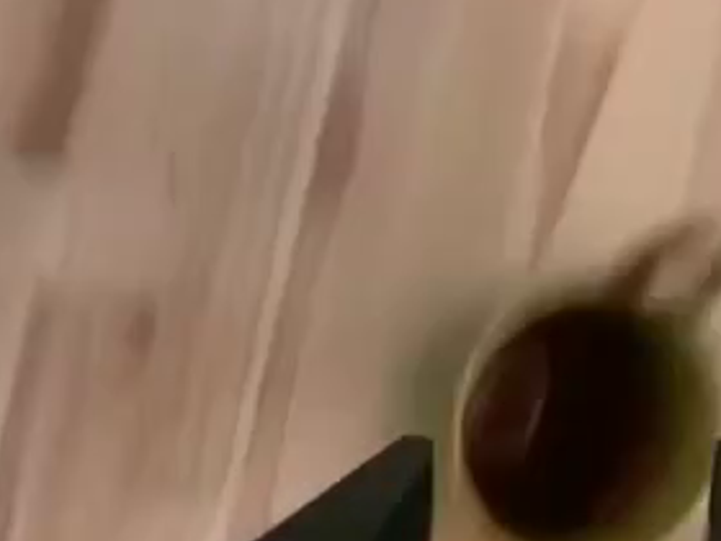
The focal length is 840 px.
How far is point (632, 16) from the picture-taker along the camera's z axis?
1.286ft

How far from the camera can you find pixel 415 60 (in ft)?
1.222

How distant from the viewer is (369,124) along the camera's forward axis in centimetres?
37.0

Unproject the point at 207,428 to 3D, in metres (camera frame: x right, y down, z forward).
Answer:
(-0.062, 0.067, 0.363)

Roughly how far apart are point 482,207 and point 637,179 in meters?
0.081

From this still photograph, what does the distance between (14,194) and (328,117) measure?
124 millimetres

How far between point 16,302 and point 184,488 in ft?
0.320

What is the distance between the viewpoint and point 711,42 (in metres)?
0.401

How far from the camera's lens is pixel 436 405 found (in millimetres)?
381

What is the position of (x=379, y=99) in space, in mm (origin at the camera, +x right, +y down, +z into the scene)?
(10, -73, 370)

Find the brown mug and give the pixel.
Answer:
(583,418)

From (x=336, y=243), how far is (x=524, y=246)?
8.6 centimetres

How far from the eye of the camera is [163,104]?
354 millimetres

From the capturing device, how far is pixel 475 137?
379 mm

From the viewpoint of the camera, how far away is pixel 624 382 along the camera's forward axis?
1.020ft
